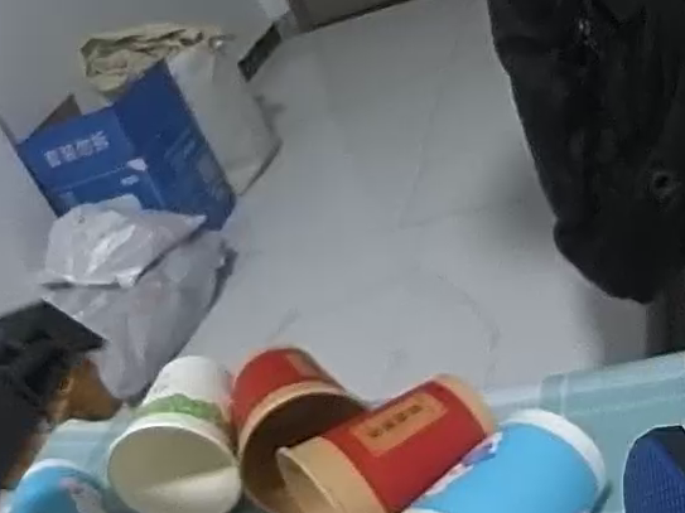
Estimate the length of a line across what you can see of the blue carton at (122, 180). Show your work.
Real size ≈ 30.4 cm
Opposite edges: (78, 205), (203, 136)
Apparent size = √((203 − 78)² + (205 − 136)²) = 143 px
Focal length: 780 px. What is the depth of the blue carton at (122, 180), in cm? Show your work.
Distance from the camera = focal length × real size ÷ apparent size = 780 × 30.4 ÷ 143 = 165.8 cm
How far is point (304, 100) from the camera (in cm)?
220.7
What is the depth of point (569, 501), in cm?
26.5
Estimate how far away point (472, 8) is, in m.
2.29
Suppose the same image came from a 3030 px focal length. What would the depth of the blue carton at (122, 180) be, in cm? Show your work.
Distance from the camera = focal length × real size ÷ apparent size = 3030 × 30.4 ÷ 143 = 644.1 cm
